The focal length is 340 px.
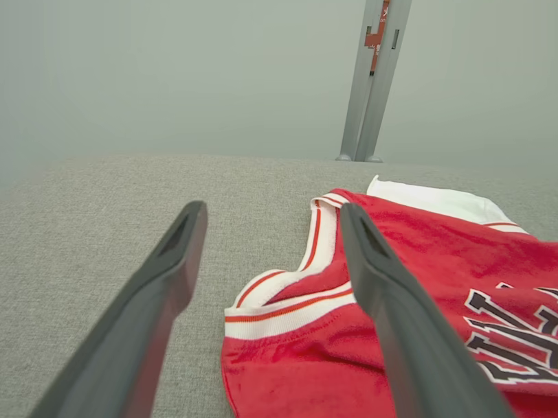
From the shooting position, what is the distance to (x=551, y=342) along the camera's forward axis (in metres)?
0.196

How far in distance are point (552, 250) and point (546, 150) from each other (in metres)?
0.640

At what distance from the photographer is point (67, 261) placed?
9.88 inches

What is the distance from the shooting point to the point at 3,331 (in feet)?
0.656

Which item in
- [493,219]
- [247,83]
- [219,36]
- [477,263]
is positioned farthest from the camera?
[247,83]

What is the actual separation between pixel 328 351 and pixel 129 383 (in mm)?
149

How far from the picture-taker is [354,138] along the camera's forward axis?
0.725m

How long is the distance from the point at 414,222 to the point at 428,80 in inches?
19.75

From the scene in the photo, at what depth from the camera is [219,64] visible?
24.73 inches

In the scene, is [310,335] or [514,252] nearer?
[310,335]

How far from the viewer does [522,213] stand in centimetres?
34.5

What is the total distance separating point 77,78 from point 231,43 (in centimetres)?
31.7

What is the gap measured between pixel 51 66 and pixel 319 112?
1.783 feet

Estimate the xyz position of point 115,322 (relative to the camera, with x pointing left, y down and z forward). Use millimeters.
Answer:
(32, 22, 63)

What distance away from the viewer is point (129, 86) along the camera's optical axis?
2.120 feet

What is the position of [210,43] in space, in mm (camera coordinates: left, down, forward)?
(128, -311, 606)

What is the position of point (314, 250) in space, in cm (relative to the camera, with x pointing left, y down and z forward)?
(-2.8, 3.2, 26.6)

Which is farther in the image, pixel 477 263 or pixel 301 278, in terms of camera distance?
pixel 477 263

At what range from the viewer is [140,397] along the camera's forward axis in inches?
2.40

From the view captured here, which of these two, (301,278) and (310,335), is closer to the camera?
(310,335)

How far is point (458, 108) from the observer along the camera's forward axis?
0.691 m

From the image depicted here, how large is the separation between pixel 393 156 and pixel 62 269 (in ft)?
2.216

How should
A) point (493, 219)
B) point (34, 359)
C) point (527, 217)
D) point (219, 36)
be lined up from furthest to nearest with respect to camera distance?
1. point (219, 36)
2. point (527, 217)
3. point (493, 219)
4. point (34, 359)
